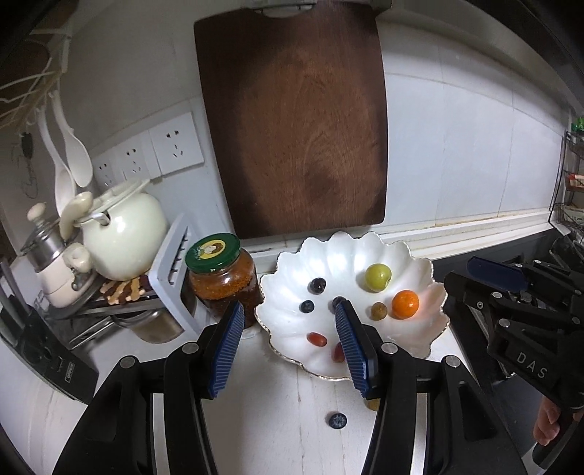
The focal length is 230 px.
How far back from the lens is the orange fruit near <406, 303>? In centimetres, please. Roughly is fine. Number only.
30
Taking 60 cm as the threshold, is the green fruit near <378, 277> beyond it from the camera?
No
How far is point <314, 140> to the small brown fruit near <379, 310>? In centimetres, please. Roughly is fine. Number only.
27
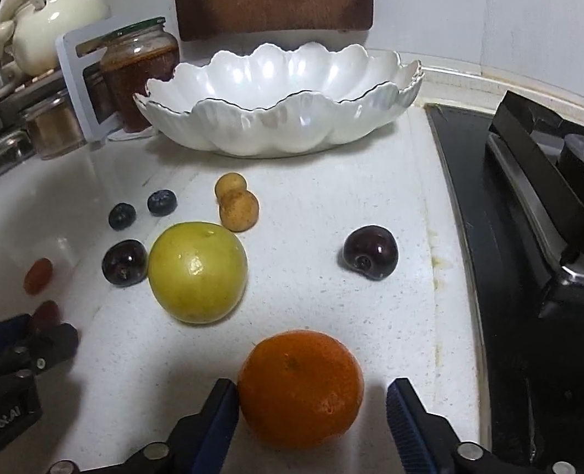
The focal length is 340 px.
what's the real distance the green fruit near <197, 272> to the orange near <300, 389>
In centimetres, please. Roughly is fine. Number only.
7
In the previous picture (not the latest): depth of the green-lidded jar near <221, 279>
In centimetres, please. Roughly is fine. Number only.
29
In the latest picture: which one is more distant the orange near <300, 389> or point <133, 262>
point <133, 262>
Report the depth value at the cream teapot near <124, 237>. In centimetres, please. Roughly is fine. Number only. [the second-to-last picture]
25
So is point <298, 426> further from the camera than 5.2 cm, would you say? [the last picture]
Yes
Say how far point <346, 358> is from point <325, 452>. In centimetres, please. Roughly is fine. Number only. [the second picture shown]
4
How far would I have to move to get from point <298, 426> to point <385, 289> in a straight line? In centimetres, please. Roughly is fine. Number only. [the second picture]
9
